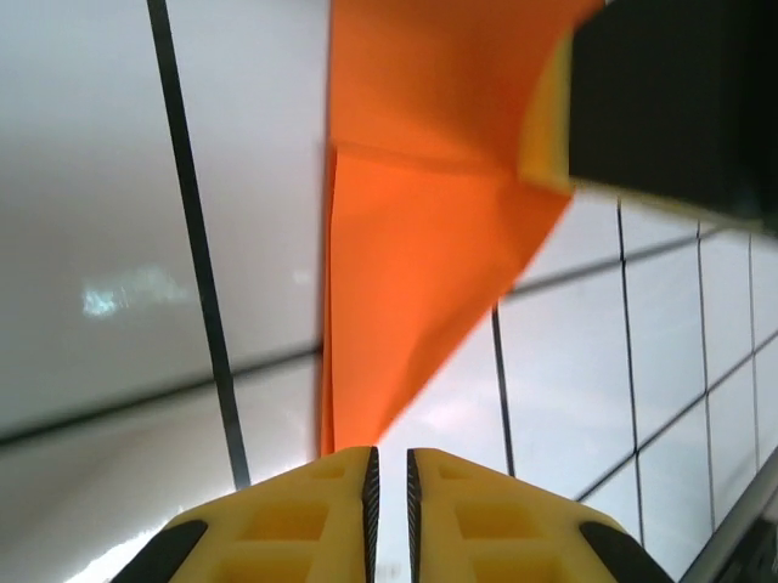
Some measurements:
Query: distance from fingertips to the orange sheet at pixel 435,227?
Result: About 3.3 in
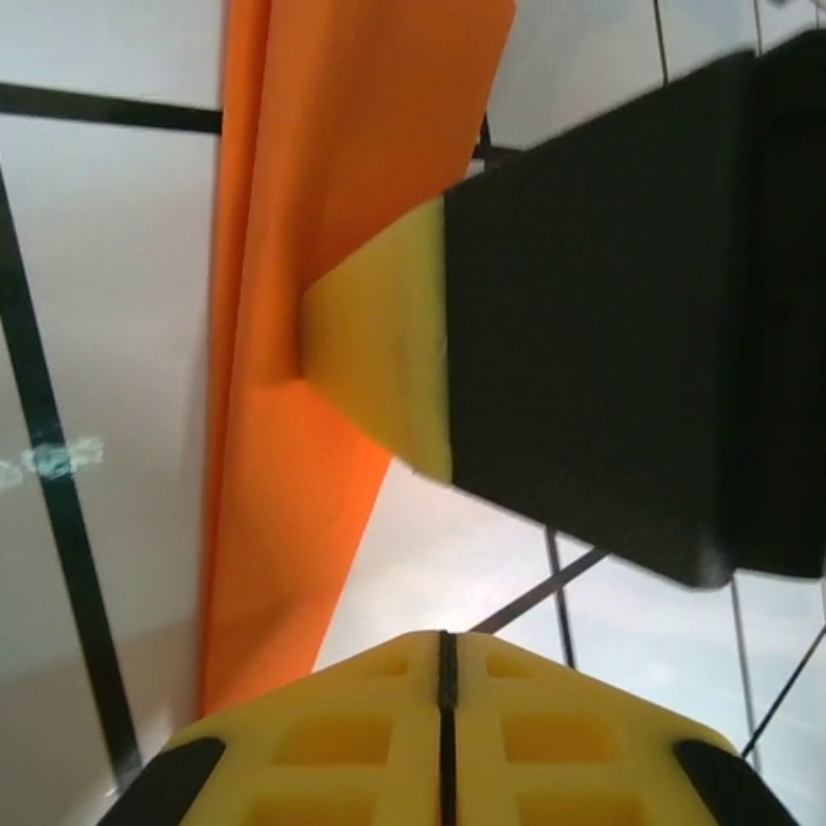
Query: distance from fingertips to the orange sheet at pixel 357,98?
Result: About 3.8 in
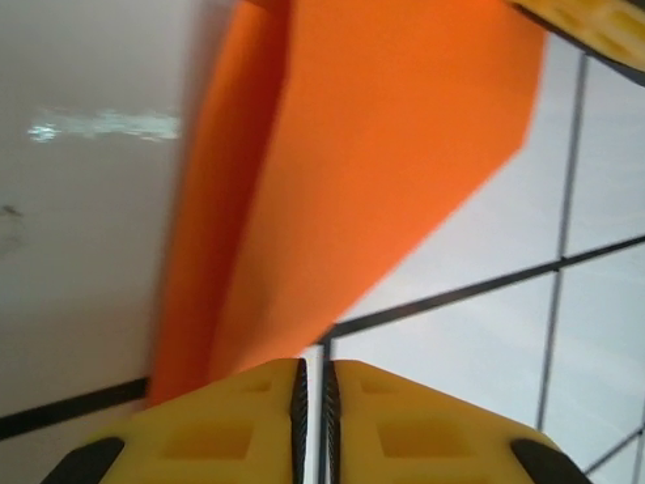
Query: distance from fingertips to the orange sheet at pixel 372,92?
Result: About 2.4 in
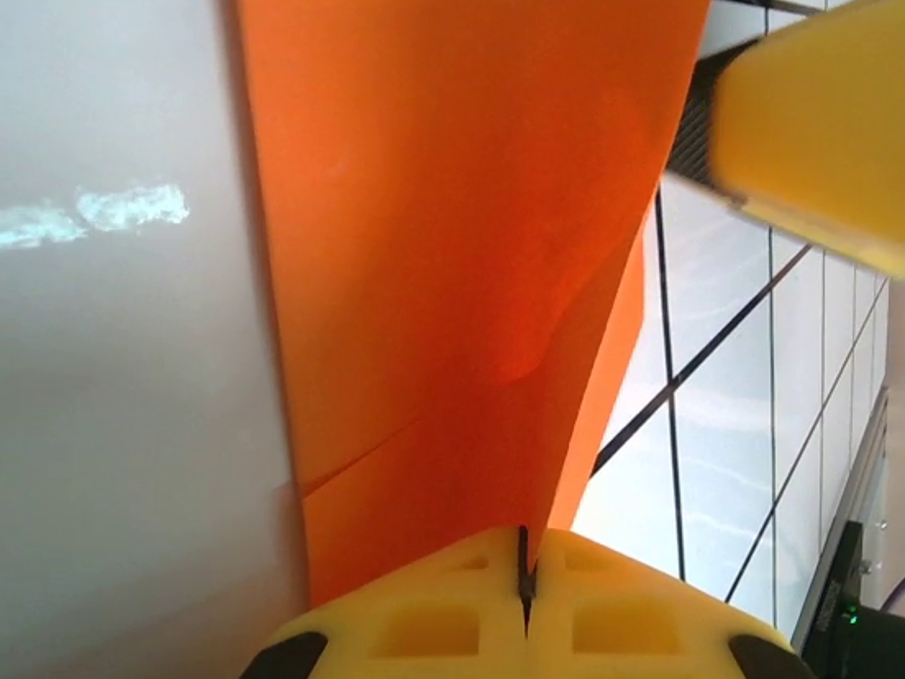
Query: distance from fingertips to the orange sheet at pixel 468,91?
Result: About 2.6 in
